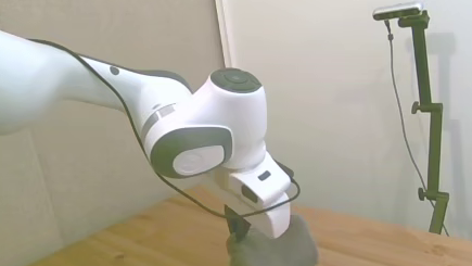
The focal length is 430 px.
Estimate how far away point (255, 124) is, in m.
0.58
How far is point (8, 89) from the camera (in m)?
0.40
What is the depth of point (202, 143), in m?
0.54
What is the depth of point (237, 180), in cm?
63.0
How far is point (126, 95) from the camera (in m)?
0.60
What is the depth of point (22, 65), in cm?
41.5
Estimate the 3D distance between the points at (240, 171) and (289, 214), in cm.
11.0
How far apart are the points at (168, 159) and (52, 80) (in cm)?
16.3
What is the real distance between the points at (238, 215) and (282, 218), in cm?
10.7
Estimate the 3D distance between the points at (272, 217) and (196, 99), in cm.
21.3
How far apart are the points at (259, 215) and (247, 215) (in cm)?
3.3
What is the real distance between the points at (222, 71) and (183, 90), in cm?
7.3
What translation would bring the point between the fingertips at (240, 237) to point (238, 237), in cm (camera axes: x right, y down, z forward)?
-0.3, -0.5, -2.0
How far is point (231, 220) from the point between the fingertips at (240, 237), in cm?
5.1
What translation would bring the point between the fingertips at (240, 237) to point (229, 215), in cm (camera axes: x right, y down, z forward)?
-1.7, -4.7, -3.6
